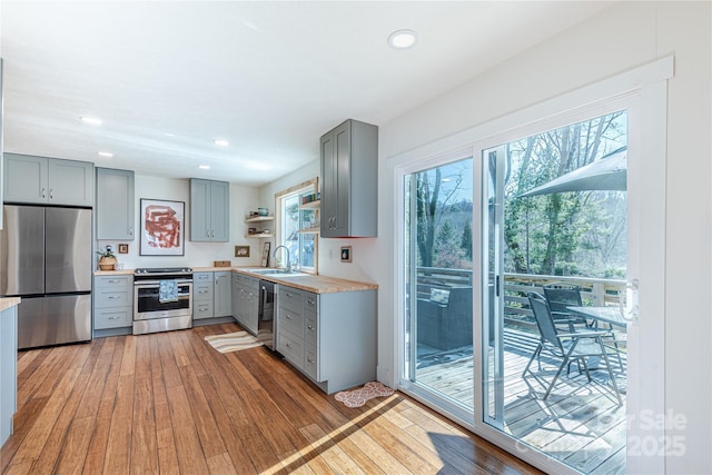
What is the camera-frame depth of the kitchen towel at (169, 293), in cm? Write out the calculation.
Edges: (168, 280), (168, 302)
Physical span across the line of sight ≈ 33.3 cm
Apparent span = 302 - 280 = 22 px
Focal length ≈ 330 px
Depth = focal length * physical span / apparent span = 330 * 33.3 / 22 = 499.5 cm
